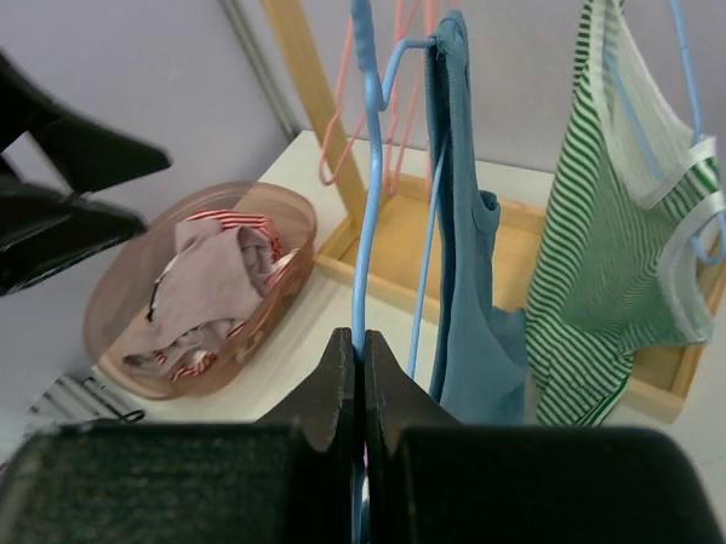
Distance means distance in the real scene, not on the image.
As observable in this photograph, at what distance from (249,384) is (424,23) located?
645 millimetres

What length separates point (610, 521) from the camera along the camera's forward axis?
1.17 inches

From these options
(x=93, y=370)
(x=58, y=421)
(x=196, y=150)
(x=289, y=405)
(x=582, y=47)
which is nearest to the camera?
(x=289, y=405)

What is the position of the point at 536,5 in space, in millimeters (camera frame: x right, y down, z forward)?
(238, -366, 645)

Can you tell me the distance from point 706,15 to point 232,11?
0.80 m

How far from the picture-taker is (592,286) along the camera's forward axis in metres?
0.53

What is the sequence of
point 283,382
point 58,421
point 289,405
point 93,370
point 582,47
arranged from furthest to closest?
point 93,370 → point 58,421 → point 283,382 → point 582,47 → point 289,405

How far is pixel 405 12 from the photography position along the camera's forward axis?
2.478ft

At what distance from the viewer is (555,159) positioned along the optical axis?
83.6 cm

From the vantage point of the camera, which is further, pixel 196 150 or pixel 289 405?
pixel 196 150

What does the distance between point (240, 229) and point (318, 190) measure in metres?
0.26

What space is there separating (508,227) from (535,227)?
47mm

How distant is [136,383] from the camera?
2.460 ft

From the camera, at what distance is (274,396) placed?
2.432 feet

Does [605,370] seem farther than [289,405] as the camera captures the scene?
Yes

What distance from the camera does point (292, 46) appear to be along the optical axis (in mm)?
602

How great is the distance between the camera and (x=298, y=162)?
1090 millimetres

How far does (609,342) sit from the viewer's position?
57.0cm

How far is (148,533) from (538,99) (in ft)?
2.76

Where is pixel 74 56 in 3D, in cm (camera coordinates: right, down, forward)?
(-45.8, -34.3, 75.0)

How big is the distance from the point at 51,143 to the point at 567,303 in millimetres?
554

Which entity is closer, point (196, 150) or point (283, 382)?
point (283, 382)

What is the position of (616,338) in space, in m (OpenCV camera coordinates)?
(0.300, 0.079, 0.556)
